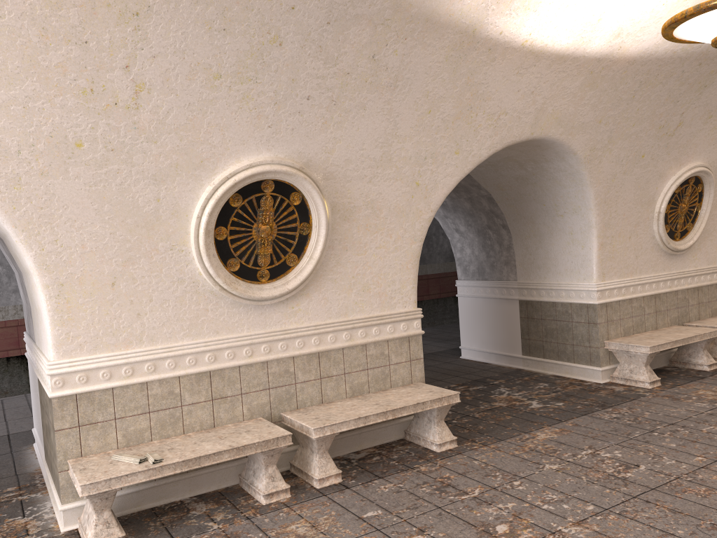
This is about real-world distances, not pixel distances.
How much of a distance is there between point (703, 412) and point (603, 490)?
2348 millimetres

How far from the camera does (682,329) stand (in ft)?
26.4

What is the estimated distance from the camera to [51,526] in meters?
4.57

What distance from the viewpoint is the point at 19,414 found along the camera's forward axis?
8.14 meters

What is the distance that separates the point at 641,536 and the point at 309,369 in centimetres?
286

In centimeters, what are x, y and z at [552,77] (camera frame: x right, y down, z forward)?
(181, -178, 578)

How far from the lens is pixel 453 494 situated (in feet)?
15.2

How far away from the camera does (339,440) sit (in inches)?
223

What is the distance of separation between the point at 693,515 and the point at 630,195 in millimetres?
4486

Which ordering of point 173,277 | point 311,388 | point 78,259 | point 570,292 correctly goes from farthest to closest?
point 570,292, point 311,388, point 173,277, point 78,259

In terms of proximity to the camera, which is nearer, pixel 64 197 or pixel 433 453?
pixel 64 197

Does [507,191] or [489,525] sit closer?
[489,525]

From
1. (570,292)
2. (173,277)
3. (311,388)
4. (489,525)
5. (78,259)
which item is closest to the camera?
(489,525)

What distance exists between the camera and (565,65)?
18.8 ft

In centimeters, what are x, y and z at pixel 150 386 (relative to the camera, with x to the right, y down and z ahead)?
(-160, 91, 480)

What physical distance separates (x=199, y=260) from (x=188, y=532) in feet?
6.47

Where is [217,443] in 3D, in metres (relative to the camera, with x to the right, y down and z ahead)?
(-1.05, 1.30, 4.63)

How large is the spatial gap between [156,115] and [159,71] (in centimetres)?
32

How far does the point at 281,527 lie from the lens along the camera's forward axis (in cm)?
429

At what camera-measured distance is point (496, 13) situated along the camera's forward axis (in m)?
4.84

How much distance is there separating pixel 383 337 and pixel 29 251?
122 inches

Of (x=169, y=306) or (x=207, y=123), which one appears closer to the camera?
(x=207, y=123)

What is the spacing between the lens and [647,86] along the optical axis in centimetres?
650
